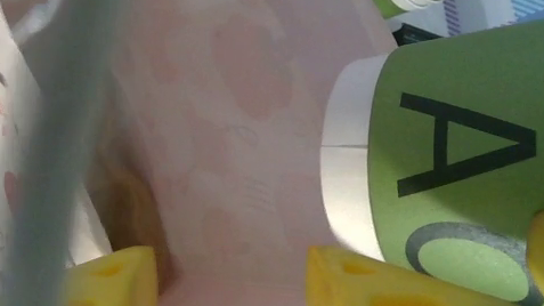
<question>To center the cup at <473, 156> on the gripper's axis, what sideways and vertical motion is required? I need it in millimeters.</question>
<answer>Right by 50 millimeters and up by 22 millimeters.</answer>
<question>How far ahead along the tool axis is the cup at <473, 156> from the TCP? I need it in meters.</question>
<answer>0.009 meters.</answer>
